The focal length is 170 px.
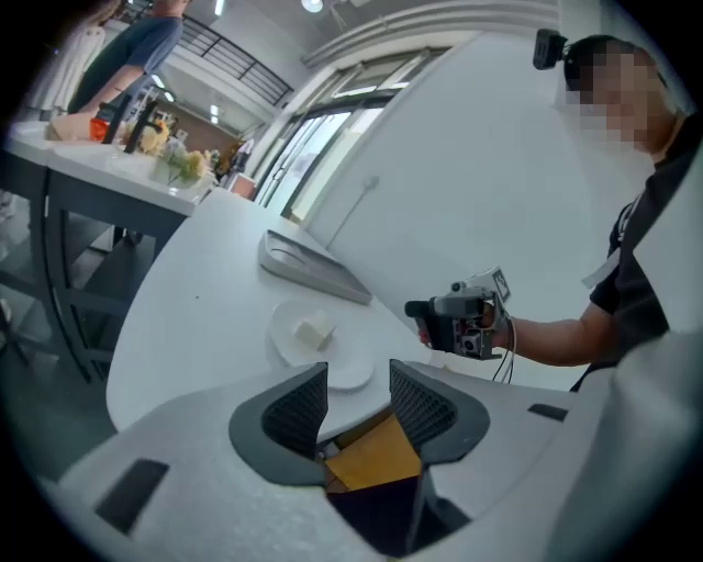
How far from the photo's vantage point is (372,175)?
38.28 inches

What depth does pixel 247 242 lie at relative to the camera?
0.378 metres

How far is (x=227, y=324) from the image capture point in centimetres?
16.1

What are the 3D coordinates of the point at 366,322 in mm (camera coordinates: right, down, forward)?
(31, 104, 397)

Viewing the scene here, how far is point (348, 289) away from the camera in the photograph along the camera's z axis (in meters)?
0.417

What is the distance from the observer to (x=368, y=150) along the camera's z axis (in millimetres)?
1040

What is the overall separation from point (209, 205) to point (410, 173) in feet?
3.201

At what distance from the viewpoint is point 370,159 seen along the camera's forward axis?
1011mm

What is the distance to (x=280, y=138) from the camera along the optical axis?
310.6 centimetres

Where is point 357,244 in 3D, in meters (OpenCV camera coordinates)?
(0.022, -0.205, 0.936)

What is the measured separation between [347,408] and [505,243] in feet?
2.636

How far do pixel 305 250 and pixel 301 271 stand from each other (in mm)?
238

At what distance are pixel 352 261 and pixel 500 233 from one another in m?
0.744

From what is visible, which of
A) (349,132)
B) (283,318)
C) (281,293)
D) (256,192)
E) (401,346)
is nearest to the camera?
(283,318)

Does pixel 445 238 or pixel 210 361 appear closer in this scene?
pixel 210 361

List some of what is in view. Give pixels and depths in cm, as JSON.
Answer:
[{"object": "food", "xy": [317, 329], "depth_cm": 21.7}, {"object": "plate", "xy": [288, 338], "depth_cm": 20.0}]

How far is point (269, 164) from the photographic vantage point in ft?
9.508

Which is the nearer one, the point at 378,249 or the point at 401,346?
the point at 401,346
